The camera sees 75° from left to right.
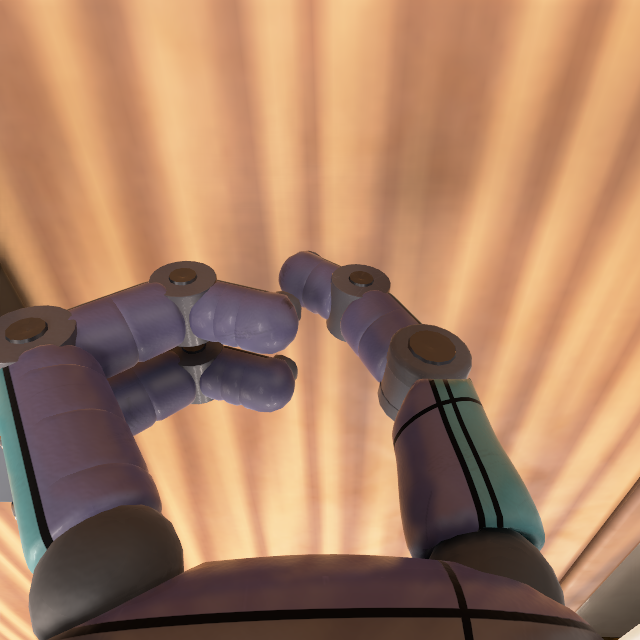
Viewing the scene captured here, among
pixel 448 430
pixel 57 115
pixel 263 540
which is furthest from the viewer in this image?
pixel 263 540

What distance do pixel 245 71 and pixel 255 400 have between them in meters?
0.072

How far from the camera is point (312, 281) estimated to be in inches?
3.36

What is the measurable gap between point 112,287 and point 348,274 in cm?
8.2

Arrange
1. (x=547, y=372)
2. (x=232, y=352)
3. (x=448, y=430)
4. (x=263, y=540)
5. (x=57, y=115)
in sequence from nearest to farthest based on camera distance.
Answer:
(x=448, y=430) < (x=232, y=352) < (x=57, y=115) < (x=547, y=372) < (x=263, y=540)

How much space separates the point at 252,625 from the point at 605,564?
11.09 inches

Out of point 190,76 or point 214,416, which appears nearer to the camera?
point 190,76

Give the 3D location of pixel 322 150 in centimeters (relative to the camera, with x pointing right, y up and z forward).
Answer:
(0.1, 4.2, 10.1)

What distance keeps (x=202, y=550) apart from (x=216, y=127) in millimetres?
226

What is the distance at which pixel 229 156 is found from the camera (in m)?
0.103

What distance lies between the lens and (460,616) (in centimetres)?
3.2

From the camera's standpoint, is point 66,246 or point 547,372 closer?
point 66,246

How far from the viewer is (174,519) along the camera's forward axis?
0.213 metres

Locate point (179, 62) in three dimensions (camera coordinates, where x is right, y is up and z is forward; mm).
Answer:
(-31, 57, 91)

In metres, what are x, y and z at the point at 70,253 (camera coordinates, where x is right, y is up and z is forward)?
(-0.073, 0.019, 0.121)

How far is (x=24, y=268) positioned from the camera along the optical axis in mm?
125

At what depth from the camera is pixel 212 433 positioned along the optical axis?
17.0 centimetres

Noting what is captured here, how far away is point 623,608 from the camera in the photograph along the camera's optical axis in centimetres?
239.0

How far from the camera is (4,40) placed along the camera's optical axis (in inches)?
3.53

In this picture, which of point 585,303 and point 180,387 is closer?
point 180,387

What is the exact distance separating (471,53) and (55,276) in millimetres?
127

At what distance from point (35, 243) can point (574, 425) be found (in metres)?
0.195

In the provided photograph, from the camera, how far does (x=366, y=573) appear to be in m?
0.035
